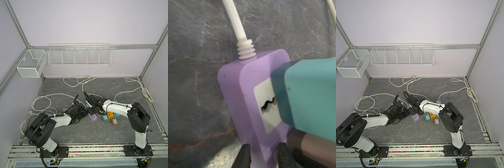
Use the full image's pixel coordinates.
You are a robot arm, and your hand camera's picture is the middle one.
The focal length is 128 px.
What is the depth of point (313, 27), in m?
0.184
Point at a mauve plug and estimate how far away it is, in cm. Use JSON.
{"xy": [331, 149], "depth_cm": 8.0}
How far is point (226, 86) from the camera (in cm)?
8.8
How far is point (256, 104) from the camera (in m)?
0.082
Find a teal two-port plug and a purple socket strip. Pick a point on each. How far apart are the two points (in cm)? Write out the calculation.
Teal two-port plug: pixel (321, 96), depth ≈ 6.4 cm
Purple socket strip: pixel (240, 84), depth ≈ 7.4 cm
Difference in the image plane ≈ 4.2 cm
Depth difference = 7.4 - 6.4 = 1.0 cm
Total distance = sqrt(difference in the image plane^2 + depth difference^2) = sqrt(4.2^2 + 1.0^2) = 4.3 cm
